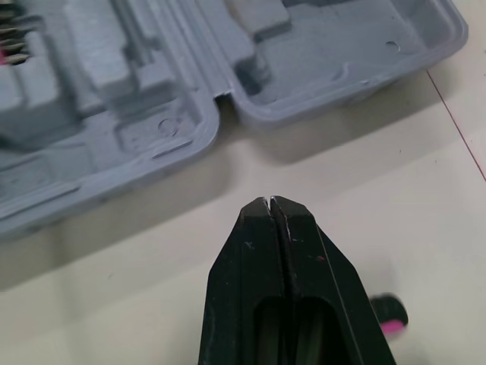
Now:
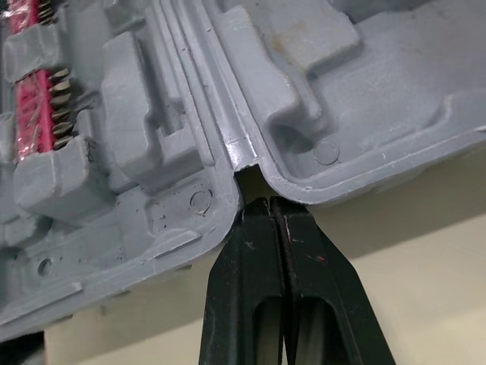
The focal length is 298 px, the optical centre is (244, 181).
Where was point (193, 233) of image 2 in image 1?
moved
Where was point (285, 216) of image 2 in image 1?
on the gripper
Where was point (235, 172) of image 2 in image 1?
moved
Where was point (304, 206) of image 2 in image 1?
on the gripper
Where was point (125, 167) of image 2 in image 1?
moved
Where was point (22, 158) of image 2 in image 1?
out of view
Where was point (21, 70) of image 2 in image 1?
out of view
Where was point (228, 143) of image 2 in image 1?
moved
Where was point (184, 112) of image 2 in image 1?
moved
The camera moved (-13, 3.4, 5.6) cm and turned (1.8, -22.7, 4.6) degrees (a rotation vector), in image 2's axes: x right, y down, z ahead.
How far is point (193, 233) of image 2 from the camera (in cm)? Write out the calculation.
In image 1: it moved, so can't triangulate
Estimated depth ≈ 8.6 cm
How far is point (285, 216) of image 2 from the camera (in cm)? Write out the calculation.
In image 1: it moves with the camera, so can't triangulate
Estimated depth ≈ 7.4 cm
